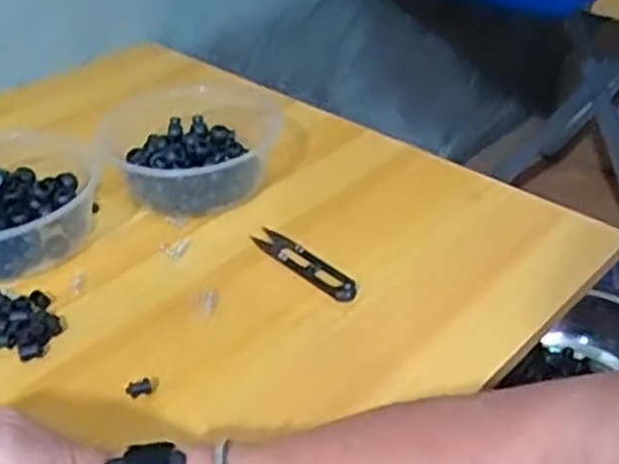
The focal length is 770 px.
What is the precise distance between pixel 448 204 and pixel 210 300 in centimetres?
19.2

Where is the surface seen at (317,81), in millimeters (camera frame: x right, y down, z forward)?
(11, -218, 1111)

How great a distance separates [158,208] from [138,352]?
0.454 ft

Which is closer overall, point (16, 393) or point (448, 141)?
point (16, 393)

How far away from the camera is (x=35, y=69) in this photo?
0.877m

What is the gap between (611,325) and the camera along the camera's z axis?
923 mm

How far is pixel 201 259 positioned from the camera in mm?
533

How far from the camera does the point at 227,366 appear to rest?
462mm

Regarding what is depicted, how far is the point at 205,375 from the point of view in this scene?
1.494ft

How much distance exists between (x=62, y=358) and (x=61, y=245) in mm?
109

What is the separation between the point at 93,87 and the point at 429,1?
0.484 metres

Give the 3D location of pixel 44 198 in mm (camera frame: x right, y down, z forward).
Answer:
(-196, -24, 565)

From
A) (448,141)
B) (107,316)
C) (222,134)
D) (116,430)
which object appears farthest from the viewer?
(448,141)

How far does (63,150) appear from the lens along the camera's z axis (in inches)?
23.04

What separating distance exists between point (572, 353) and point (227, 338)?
0.688m

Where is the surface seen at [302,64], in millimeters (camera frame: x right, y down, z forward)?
(-10, -232, 1064)

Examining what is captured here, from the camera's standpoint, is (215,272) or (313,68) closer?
(215,272)

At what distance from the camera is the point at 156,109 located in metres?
0.619

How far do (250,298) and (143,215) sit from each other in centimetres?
12.0

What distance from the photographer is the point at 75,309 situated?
496 mm

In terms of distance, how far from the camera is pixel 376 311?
1.621 ft

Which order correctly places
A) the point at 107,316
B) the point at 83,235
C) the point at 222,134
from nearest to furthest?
1. the point at 107,316
2. the point at 83,235
3. the point at 222,134

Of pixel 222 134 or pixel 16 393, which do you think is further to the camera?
pixel 222 134
